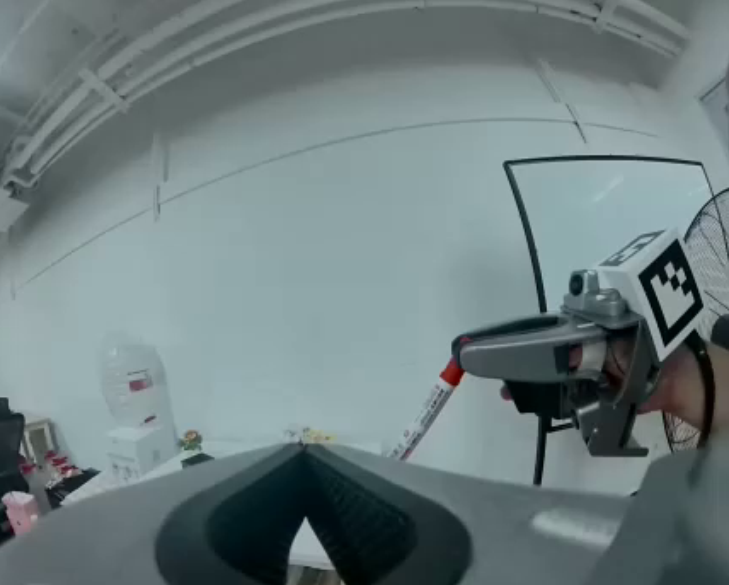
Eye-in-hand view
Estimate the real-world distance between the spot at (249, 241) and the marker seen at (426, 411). 45.2 inches.
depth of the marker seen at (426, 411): 7.5 inches.
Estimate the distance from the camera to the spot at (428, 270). 42.5 inches.
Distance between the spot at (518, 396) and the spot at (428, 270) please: 36.0 inches.
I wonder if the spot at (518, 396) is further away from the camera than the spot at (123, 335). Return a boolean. False
